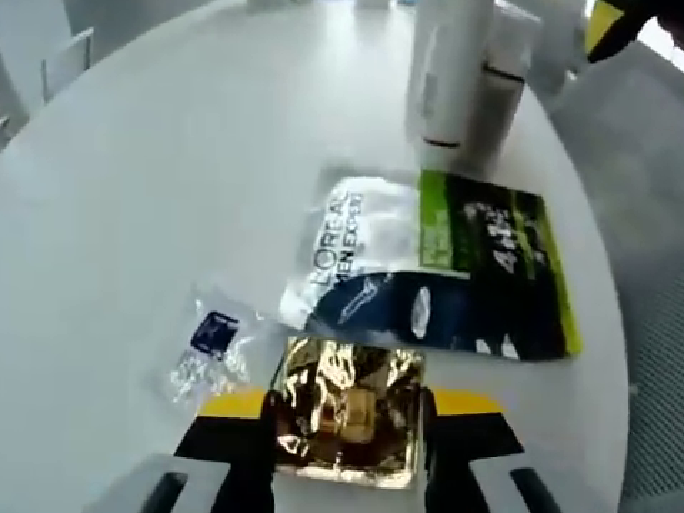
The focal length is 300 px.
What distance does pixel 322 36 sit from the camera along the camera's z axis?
392 mm

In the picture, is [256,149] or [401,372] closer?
[401,372]

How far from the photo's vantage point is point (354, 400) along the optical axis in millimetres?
121

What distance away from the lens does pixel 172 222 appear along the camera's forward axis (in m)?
0.178

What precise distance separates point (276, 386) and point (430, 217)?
12.3 cm

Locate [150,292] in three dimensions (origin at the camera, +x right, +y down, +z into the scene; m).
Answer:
(-0.111, 0.020, 0.150)

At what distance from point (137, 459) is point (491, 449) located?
15.4cm

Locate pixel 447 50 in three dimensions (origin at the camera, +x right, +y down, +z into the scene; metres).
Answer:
(0.053, -0.103, 0.120)

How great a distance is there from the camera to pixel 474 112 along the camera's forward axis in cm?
14.8

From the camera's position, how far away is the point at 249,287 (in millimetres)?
152

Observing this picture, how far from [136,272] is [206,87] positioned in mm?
253

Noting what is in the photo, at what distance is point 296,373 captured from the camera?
5.01 inches

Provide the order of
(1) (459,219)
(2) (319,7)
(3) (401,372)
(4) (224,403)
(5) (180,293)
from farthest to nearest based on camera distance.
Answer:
(2) (319,7) > (1) (459,219) > (5) (180,293) > (3) (401,372) > (4) (224,403)

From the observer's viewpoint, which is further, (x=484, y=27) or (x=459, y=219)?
(x=459, y=219)

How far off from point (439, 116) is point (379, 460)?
0.576 feet

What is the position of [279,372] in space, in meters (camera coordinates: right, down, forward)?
(-0.028, 0.052, 0.128)

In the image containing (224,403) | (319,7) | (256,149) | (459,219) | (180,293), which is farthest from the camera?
(319,7)

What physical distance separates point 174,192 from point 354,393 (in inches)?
7.14

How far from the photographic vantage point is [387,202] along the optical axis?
18.0 centimetres

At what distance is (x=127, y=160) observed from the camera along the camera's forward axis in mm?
224

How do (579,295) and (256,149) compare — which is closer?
(579,295)

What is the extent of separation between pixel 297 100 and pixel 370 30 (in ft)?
0.983

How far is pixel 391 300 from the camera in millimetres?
145
